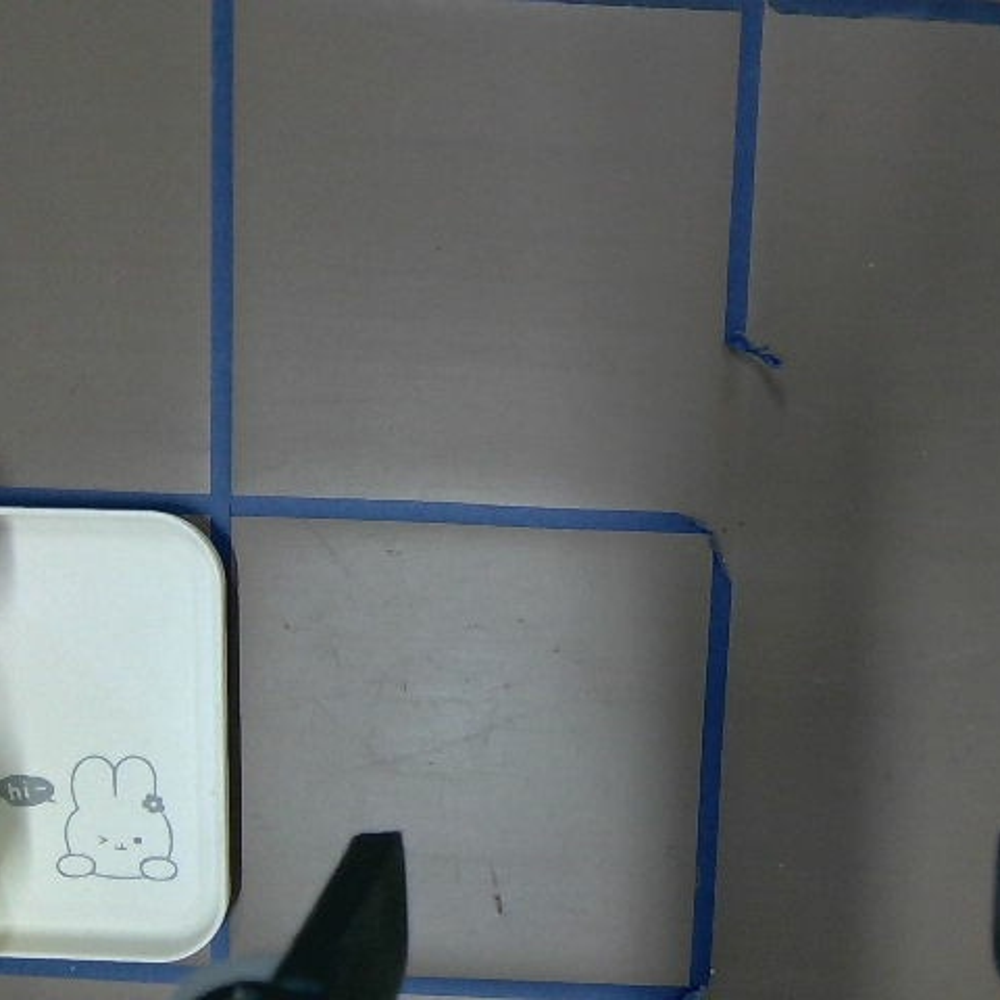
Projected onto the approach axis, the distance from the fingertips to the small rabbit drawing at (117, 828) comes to 11.8in.
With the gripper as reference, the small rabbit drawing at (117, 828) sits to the left.
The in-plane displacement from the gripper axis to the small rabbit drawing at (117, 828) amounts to 10.6in to the left and 5.4in down.
